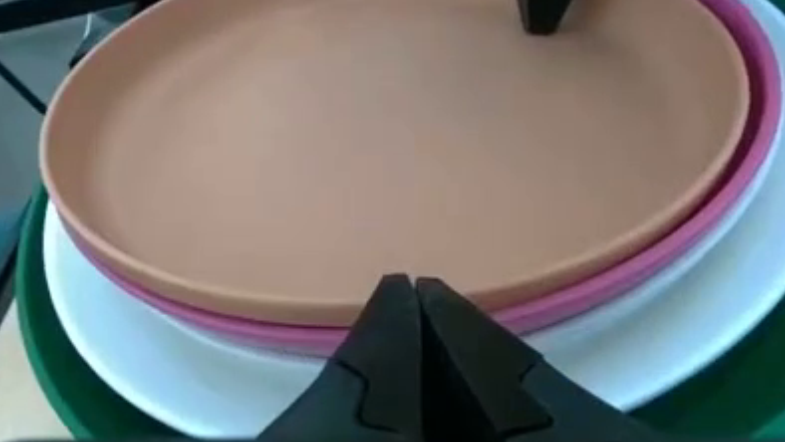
If the pink plate at (538, 313) were pushed to the left in the image, would it end up nearer the photo's centre?
a. no
b. yes
Answer:
b. yes
Starting from the centre of the picture, which direction leads away from the white plate at (212, 385), left or right?
a. left
b. right
Answer:
b. right
